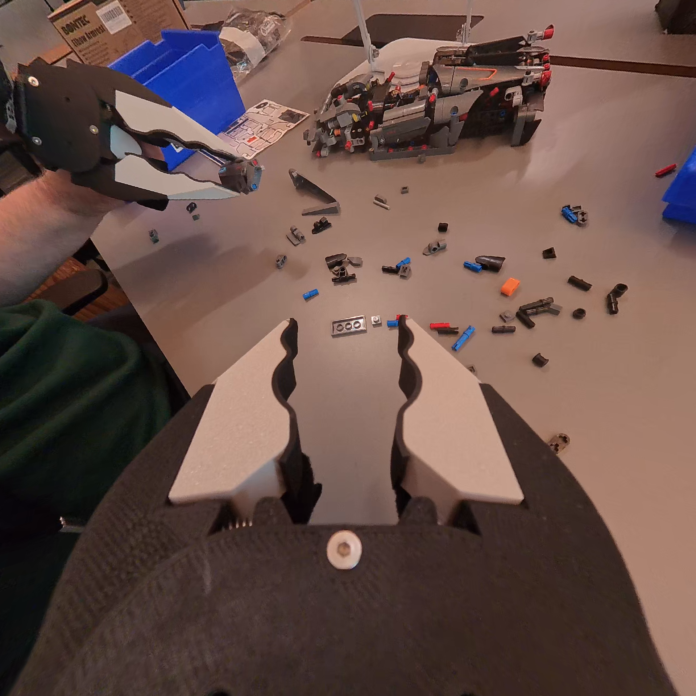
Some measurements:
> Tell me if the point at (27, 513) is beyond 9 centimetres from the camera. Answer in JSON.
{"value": true}
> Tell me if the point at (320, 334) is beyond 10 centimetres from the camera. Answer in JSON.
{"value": true}
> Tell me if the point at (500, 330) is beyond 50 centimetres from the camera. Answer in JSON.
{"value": false}
